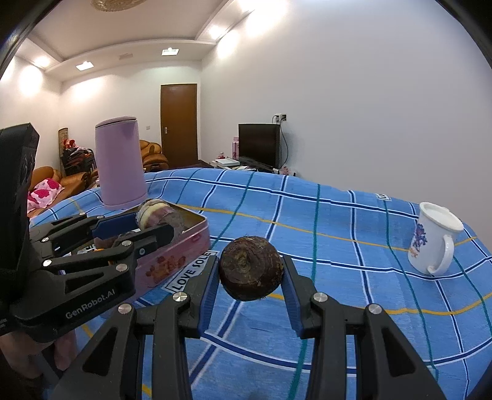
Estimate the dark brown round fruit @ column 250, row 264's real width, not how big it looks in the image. 0.038 metres.
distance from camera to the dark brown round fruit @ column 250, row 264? 0.104 metres.
